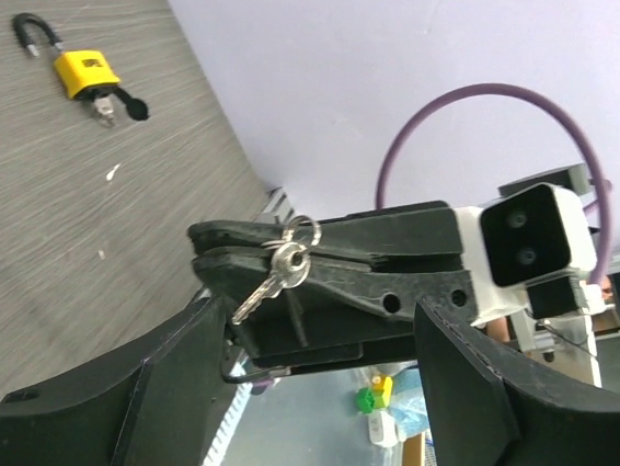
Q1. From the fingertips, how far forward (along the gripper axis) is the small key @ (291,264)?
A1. approx. 0.6 inches

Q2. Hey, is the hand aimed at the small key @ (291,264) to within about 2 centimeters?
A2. yes

